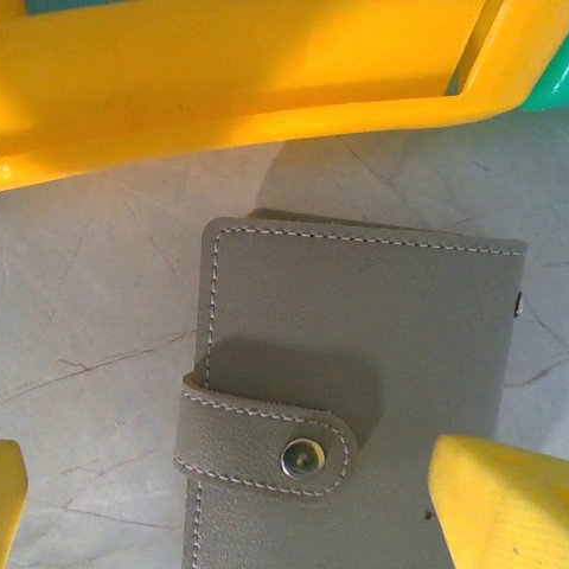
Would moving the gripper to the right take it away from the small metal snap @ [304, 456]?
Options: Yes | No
No
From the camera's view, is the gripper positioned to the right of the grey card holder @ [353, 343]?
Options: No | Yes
No
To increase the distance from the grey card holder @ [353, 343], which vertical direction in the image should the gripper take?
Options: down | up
down
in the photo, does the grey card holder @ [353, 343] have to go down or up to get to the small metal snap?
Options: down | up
down
